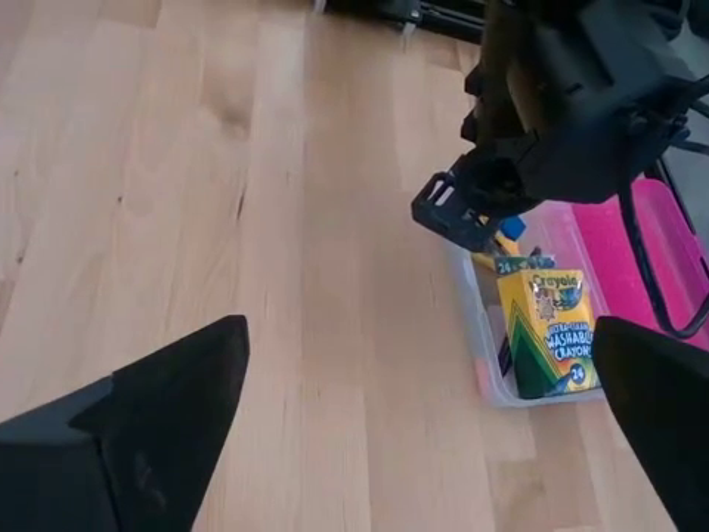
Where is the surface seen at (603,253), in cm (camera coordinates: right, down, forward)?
(26.1, -1.3, 49.3)

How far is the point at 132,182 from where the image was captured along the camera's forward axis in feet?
1.227

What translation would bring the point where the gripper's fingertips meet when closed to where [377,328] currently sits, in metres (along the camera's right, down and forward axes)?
(0.005, 0.031, 0.271)

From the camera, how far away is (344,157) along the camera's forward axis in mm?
450

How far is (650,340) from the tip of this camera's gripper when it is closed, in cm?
4.8

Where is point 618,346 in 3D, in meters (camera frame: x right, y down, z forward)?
(0.054, 0.017, 0.096)

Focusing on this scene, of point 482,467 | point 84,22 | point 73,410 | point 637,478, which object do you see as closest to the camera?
point 73,410

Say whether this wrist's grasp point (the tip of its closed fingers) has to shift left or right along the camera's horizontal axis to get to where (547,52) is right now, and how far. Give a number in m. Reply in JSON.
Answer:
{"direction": "right", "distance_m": 0.072}

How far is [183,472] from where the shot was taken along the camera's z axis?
84 mm

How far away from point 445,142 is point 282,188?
0.628 feet

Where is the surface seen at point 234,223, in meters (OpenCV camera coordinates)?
(-0.095, -0.034, 0.383)

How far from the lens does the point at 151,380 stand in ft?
0.255

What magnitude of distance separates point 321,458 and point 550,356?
0.183 m

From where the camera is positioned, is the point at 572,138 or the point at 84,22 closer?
the point at 572,138

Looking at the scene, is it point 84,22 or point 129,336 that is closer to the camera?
point 129,336

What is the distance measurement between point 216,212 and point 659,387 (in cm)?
34.8

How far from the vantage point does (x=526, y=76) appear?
22.0 cm

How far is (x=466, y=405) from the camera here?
14.66 inches

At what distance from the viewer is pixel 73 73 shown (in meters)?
0.403

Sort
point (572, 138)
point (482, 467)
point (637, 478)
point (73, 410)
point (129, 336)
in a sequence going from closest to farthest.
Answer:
point (73, 410), point (572, 138), point (129, 336), point (482, 467), point (637, 478)

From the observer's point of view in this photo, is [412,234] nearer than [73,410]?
No

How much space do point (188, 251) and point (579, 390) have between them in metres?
0.314

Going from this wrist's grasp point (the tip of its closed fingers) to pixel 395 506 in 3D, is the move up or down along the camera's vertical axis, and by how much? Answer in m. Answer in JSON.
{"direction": "down", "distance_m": 0.144}

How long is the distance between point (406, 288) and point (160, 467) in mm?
336

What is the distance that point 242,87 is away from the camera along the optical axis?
45.2 cm

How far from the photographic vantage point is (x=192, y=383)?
0.287 feet

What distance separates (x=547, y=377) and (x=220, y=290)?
0.819 feet
